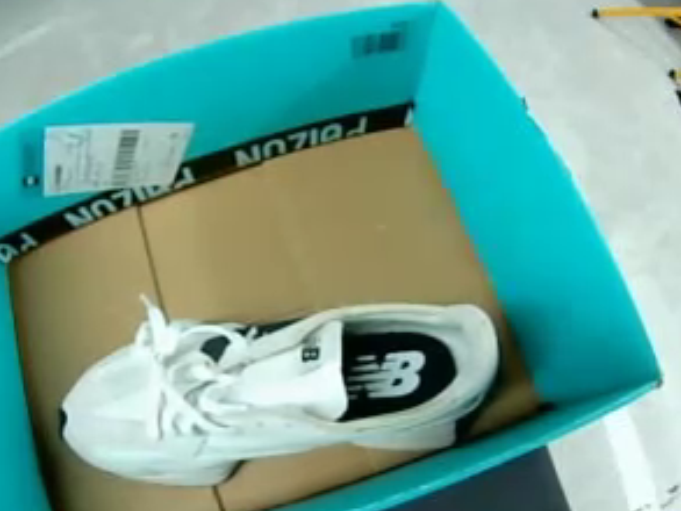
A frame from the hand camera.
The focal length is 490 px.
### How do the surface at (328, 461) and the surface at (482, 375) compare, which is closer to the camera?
the surface at (482, 375)

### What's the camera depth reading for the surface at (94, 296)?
37.2 cm

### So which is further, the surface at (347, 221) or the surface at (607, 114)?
the surface at (607, 114)

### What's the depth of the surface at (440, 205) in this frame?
40.8 cm

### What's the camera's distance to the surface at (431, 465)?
25.8 cm

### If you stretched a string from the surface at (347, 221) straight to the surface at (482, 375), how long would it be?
18.9 cm

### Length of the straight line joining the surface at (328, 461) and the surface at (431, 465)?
9.2 cm

